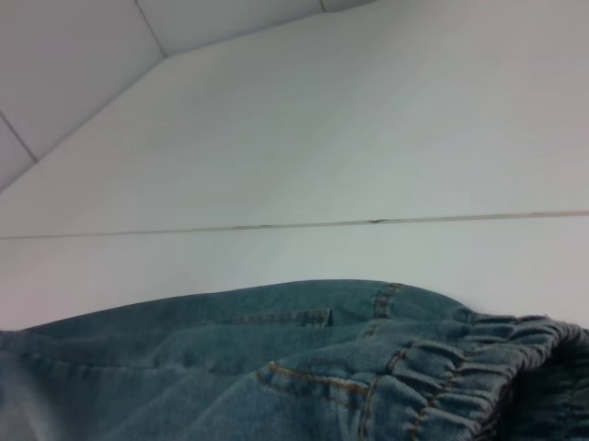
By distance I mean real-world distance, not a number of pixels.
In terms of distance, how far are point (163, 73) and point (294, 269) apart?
0.811 metres

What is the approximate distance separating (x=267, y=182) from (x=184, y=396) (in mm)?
262

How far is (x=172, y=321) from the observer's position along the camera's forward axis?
43.2cm

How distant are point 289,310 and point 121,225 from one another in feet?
1.052

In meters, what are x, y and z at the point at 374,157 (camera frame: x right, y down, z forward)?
(0.071, -0.062, 0.530)

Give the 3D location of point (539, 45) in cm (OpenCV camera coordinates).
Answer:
(24.8, -18.3, 58.2)

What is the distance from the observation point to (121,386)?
1.313 ft

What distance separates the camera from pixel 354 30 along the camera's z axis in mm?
859

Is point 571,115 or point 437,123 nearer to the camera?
point 571,115

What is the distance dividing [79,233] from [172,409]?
35.8 cm

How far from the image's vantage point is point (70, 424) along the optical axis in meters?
0.390

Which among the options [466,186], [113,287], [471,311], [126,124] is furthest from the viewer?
[126,124]

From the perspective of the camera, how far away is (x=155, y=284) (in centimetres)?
49.9

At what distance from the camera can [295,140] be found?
2.067 ft

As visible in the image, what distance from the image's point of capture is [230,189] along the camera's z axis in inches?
23.38

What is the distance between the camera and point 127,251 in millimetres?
573

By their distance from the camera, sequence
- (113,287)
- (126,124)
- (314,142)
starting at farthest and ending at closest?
(126,124) > (314,142) > (113,287)

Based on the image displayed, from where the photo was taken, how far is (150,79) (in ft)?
3.655

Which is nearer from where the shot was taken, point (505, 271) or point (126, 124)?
point (505, 271)

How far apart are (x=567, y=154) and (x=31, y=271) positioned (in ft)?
1.802

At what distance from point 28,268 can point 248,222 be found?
288 mm

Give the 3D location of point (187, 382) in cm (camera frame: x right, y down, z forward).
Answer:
(-7.5, 10.8, 37.7)

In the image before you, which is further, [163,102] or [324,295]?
[163,102]
